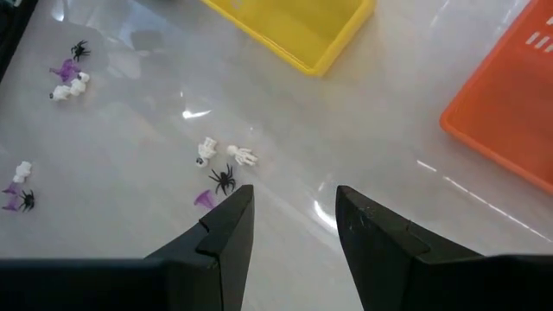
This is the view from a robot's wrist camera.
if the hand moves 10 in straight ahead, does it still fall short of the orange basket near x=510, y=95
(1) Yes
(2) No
2

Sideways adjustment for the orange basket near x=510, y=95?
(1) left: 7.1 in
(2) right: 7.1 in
2

